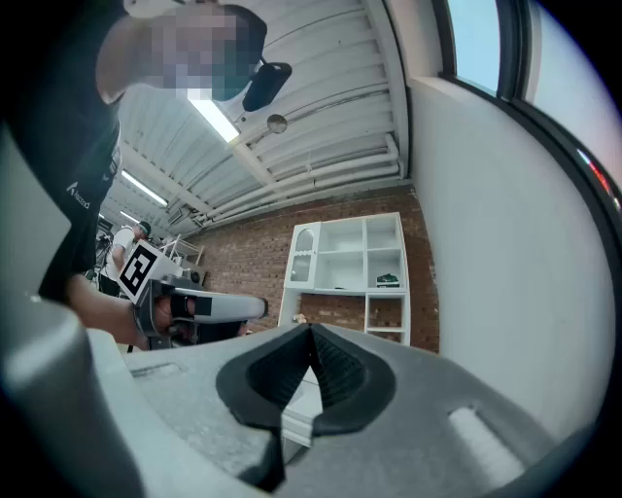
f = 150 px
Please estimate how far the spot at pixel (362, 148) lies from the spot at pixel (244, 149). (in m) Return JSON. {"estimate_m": 1.63}
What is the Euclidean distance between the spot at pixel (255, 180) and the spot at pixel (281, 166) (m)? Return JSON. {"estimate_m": 0.62}
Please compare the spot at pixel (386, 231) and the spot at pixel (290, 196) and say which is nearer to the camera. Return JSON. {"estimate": "spot at pixel (386, 231)"}
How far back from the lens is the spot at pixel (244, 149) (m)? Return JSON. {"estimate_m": 1.75}
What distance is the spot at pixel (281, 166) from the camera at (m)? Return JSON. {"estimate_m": 2.13}
